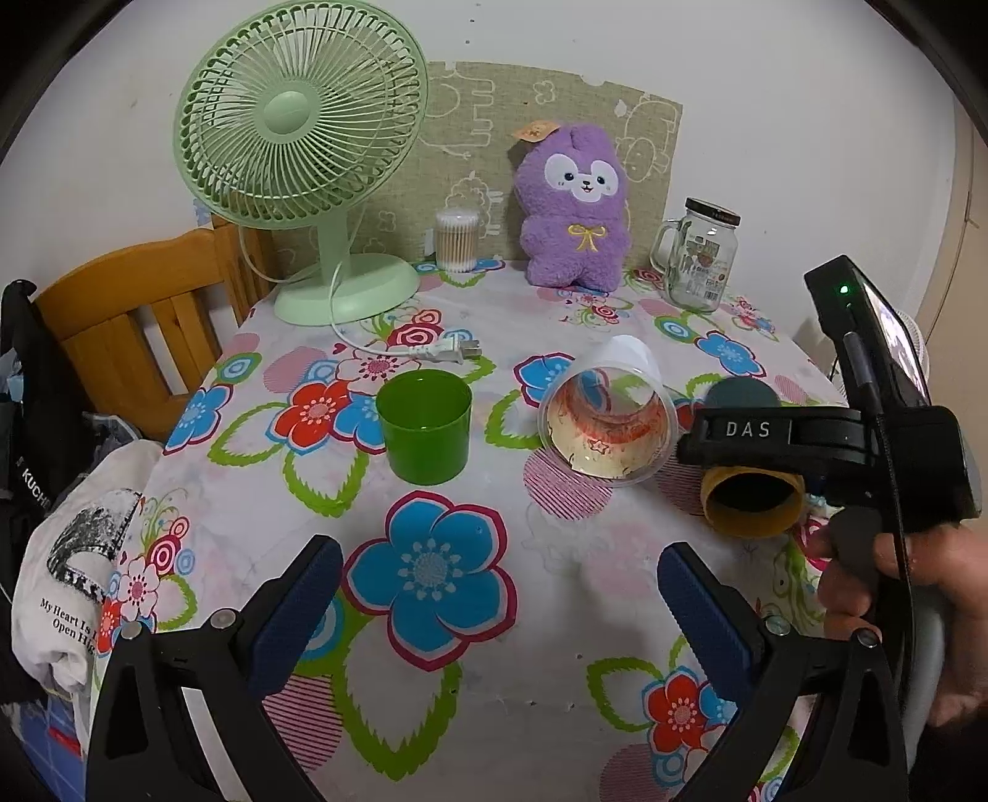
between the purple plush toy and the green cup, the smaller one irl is the green cup.
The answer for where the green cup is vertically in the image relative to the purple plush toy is down.
